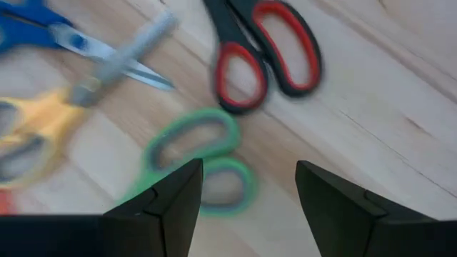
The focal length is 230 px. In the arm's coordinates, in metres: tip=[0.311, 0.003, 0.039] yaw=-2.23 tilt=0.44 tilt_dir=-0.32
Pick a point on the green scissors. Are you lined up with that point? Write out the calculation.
Green scissors: at (218, 164)
Going straight down, the gripper lands at: (255, 160)
Gap right in the image ≈ -0.026 m
Gap up in the image ≈ -0.002 m
Image right, in the arm's axes = (cos(yaw), sin(yaw)) = (cos(-2.23), sin(-2.23)) = (-0.612, -0.790)
Image up, in the arm's axes = (-sin(yaw), cos(yaw)) = (0.790, -0.612)
Move = gap right * image right + gap up * image up = -0.026 * (-0.612, -0.790) + (-0.002) * (0.790, -0.612) = (0.014, 0.022) m
New position = tip + move = (0.311, 0.003) + (0.014, 0.022) = (0.325, 0.025) m
Length of the move = sqrt(0.014^2 + 0.022^2) = 0.026 m
Lined up (within 0.02 m)? 0.026 >= 0.02, so no
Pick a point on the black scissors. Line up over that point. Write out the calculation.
Black scissors: at (250, 10)
Going straight down, the gripper lands at: (255, 160)
Gap right in the image ≈ -0.003 m
Gap up in the image ≈ 0.102 m
Image right, in the arm's axes = (cos(yaw), sin(yaw)) = (cos(-2.23), sin(-2.23)) = (-0.612, -0.790)
Image up, in the arm's axes = (-sin(yaw), cos(yaw)) = (0.790, -0.612)
Move = gap right * image right + gap up * image up = -0.003 * (-0.612, -0.790) + 0.102 * (0.790, -0.612) = (0.082, -0.060) m
New position = tip + move = (0.311, 0.003) + (0.082, -0.060) = (0.393, -0.057) m
Length of the move = sqrt(0.082^2 + (-0.060)^2) = 0.102 m
Lined up before the move (within 0.02 m)? 0.102 >= 0.02, so no
